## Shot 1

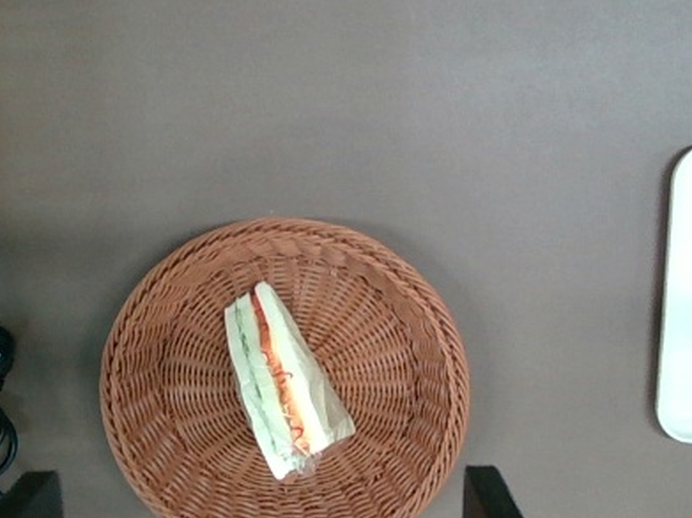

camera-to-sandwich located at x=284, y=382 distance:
0.50 meters.
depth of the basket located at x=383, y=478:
0.60 meters.
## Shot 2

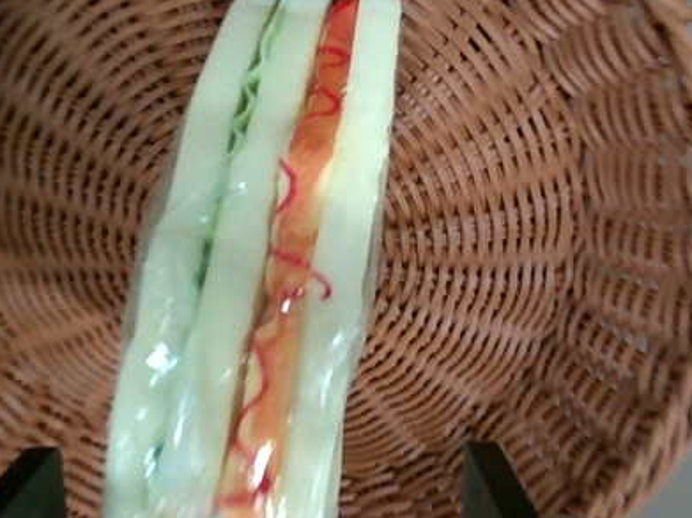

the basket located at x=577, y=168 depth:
0.22 meters.
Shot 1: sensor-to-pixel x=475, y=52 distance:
0.55 meters.
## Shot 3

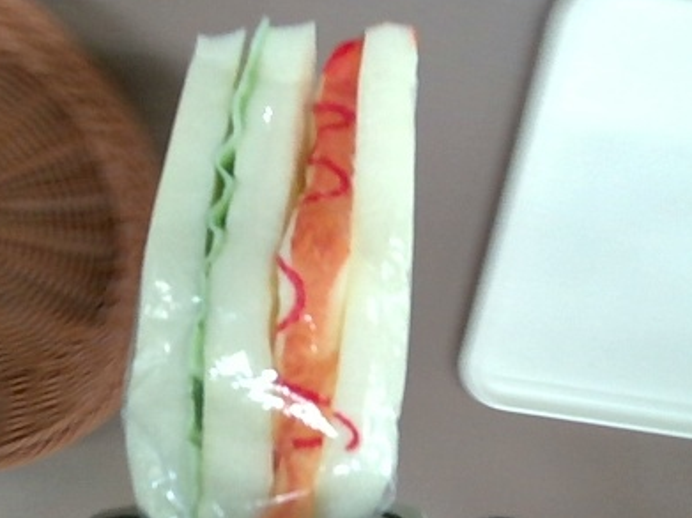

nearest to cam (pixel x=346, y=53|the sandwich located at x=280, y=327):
The sandwich located at x=280, y=327.
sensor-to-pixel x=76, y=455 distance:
0.47 meters.
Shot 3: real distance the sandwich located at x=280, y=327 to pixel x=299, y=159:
0.04 meters.
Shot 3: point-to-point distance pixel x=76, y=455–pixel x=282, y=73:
0.40 meters.
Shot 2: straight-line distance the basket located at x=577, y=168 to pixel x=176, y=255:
0.14 meters.
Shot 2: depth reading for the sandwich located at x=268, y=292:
0.15 meters.
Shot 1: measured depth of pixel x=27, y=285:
0.58 meters.
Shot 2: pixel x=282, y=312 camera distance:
0.15 meters.
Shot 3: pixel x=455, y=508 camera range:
0.48 meters.
